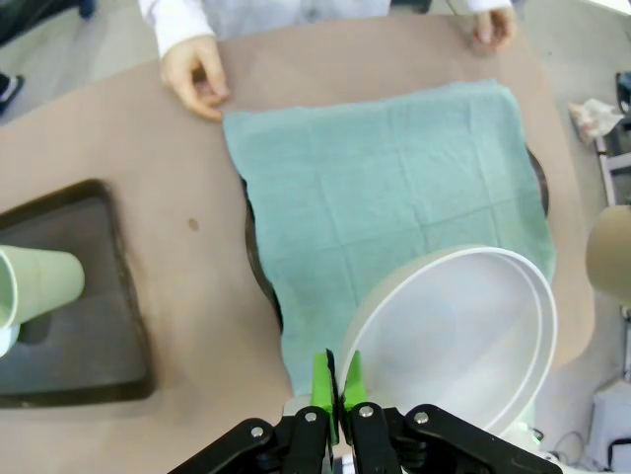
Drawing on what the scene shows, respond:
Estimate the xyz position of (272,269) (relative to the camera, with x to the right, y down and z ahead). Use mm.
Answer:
(-43, 29, 429)

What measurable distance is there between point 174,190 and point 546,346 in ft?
1.33

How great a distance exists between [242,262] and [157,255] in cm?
10.6

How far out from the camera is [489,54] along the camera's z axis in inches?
19.86

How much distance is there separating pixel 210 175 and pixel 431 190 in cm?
28.9

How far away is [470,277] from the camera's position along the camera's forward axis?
147 mm

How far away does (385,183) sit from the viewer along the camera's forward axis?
0.46 m

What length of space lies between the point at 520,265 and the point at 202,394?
410mm

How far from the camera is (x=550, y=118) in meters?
0.51

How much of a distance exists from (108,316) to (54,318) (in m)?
0.08

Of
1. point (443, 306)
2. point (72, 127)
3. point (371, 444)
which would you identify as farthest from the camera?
point (72, 127)

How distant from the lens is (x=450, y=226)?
1.508 ft

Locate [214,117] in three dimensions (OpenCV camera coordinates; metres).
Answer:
(-0.116, -0.158, 0.413)

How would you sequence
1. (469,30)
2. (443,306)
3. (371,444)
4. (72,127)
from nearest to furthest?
1. (371,444)
2. (443,306)
3. (72,127)
4. (469,30)

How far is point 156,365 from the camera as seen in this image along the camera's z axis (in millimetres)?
409

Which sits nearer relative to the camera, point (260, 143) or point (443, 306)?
point (443, 306)

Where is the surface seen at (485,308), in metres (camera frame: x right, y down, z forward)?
(0.084, 0.030, 0.154)

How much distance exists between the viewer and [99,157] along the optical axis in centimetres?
38.9

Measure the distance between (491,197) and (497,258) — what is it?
0.38m

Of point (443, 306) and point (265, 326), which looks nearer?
point (443, 306)

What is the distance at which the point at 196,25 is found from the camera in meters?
0.38

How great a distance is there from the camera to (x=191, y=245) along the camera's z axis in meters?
0.42

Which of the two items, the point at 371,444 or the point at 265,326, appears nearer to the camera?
the point at 371,444
